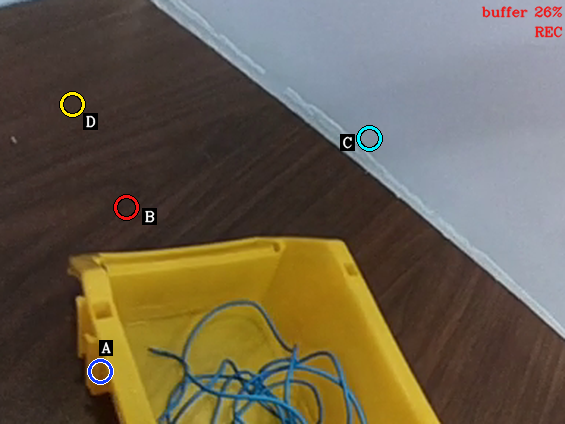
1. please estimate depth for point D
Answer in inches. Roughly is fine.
13
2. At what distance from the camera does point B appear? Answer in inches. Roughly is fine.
12
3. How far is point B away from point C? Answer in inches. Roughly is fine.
10
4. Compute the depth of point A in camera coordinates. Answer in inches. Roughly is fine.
8
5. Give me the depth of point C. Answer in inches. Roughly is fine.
19
